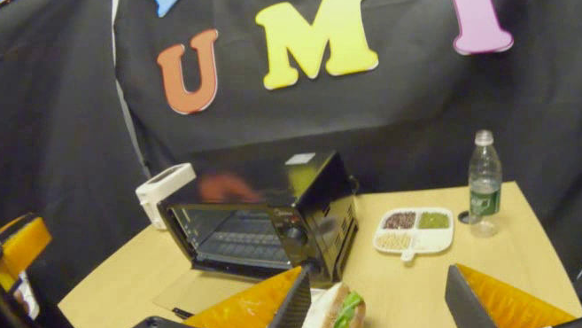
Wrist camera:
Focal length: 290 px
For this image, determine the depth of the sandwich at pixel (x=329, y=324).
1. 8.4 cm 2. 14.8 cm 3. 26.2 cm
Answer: 3
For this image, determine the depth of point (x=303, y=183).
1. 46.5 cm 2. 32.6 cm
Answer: 1
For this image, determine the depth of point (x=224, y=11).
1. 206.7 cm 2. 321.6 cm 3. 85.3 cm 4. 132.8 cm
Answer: 3
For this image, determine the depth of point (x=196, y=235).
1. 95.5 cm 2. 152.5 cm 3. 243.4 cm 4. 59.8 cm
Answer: 4
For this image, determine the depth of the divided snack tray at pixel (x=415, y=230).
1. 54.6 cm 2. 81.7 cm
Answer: 1
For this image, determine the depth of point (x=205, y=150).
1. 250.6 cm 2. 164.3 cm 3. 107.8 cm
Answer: 3
